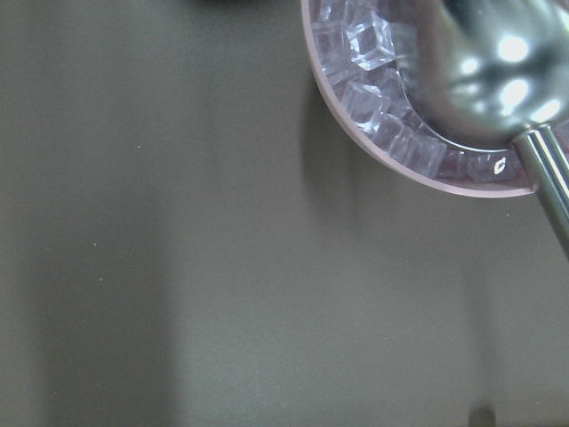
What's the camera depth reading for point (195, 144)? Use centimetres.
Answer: About 29.3 cm.
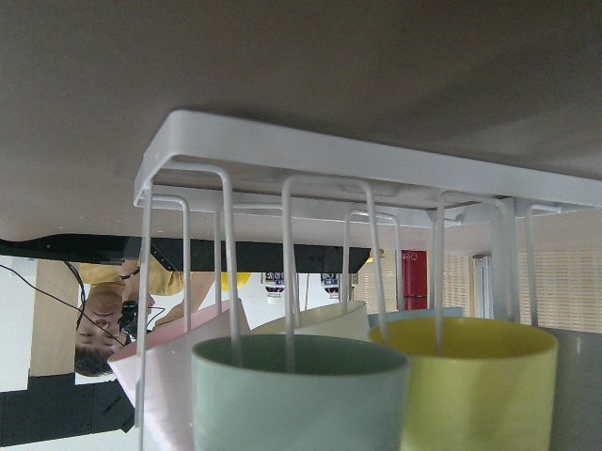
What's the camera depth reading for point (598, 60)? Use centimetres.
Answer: About 10.5 cm.
